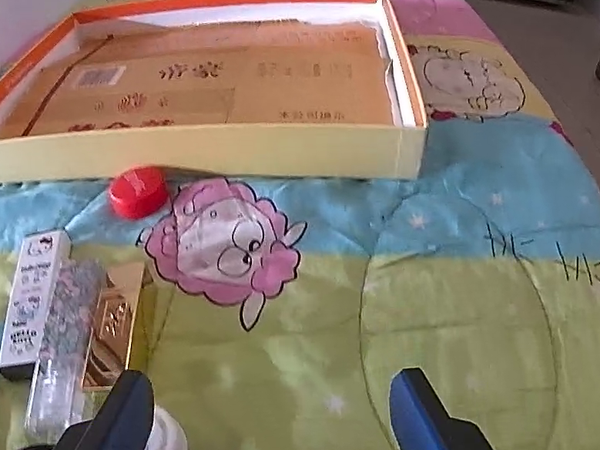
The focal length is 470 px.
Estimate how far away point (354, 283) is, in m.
0.199
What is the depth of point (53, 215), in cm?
24.4
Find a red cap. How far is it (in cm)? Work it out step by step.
Pixel: (139, 191)
Endpoints: (109, 201), (165, 185)
Span in the image = sqrt((165 - 109)**2 + (201 - 185)**2) = 58 px
Real span ~ 3.0 cm
Distance = focal length * real span / span in the image = 470 * 3.0 / 58 = 24.3 cm
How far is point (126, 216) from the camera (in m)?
0.235
